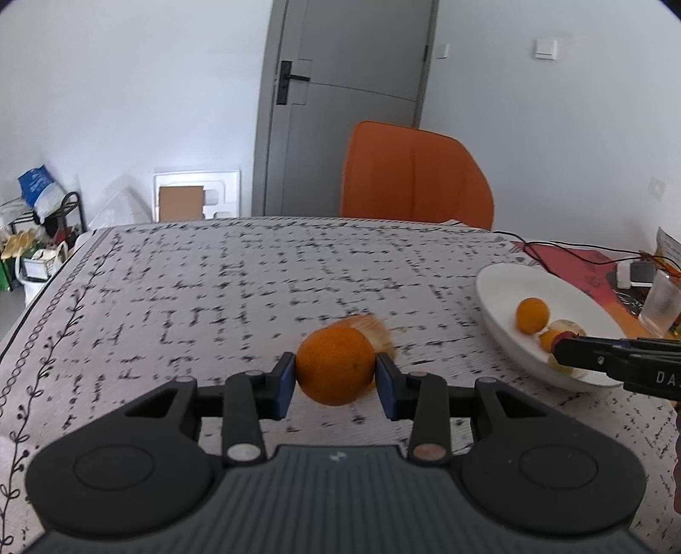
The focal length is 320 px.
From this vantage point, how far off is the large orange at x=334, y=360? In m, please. 0.125
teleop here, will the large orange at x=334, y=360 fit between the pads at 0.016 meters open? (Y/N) N
